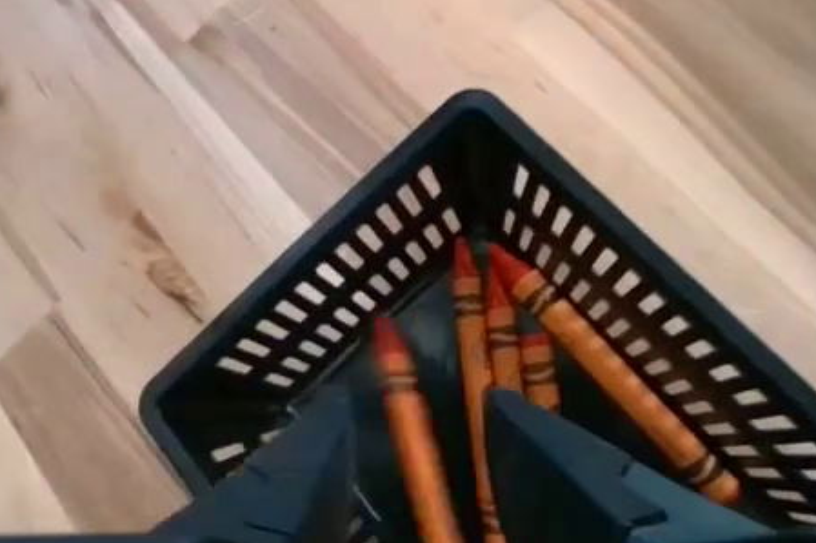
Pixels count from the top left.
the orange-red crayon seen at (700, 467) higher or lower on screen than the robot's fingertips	Lower
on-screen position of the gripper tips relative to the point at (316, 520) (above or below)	Above
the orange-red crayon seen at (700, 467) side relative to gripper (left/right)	Right
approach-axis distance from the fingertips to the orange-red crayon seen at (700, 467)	3 cm
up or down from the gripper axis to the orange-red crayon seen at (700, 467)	Down
